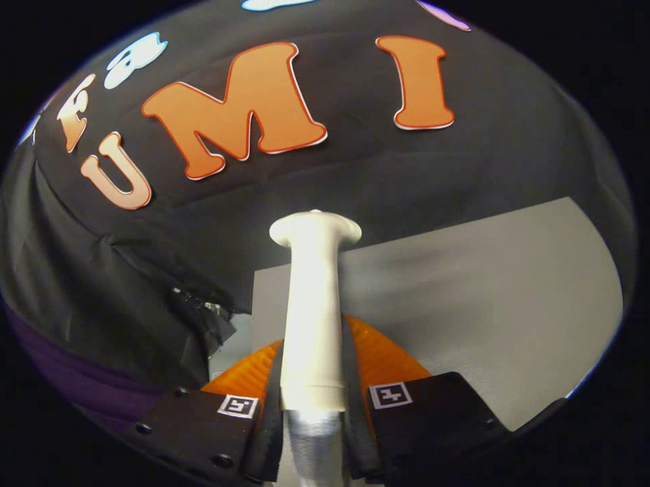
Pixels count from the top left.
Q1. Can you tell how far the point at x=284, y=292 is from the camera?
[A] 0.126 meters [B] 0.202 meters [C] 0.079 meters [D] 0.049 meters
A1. B

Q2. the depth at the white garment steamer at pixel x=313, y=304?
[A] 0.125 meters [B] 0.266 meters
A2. A

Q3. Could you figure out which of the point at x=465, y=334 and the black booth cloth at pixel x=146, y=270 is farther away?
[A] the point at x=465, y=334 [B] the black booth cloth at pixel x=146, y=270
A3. B

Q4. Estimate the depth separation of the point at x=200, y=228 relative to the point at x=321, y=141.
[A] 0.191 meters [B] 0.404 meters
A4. A

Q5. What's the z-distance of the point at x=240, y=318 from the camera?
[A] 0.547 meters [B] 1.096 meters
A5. B

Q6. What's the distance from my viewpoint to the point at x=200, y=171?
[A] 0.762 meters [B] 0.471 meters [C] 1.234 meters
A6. B

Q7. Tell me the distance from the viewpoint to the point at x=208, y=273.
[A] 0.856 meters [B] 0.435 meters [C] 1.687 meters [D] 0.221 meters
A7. A

